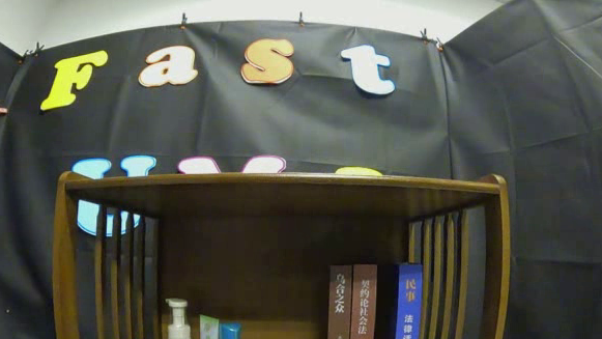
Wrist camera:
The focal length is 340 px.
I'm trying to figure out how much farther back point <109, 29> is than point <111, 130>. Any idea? about 0.20 metres
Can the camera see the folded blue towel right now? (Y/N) N
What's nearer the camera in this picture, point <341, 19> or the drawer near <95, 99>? no drawer visible
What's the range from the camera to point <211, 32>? about 1.31 metres
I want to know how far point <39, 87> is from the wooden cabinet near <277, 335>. about 1.49 metres
